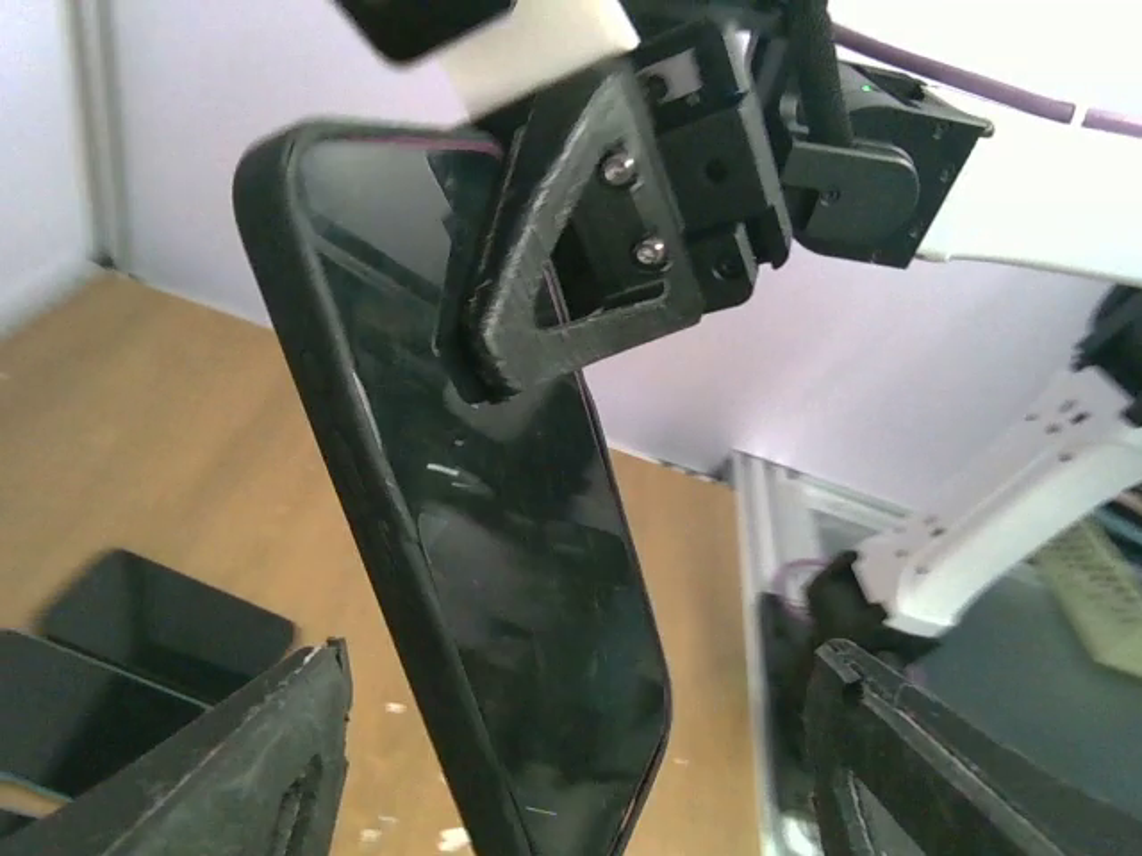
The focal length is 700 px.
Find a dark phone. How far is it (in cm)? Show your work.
Pixel: (132, 614)
Edge pixels: (147, 677), (187, 578)
Span in the image = √((187 − 147)² + (677 − 578)²) = 107 px
Physical span ≈ 7.1 cm
Depth = focal length × physical span ÷ span in the image = 700 × 7.1 ÷ 107 = 46.4 cm
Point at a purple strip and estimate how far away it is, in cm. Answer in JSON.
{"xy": [1103, 120], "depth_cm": 28.8}
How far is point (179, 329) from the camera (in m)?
0.677
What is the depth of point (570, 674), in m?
0.142
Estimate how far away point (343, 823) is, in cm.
40.9
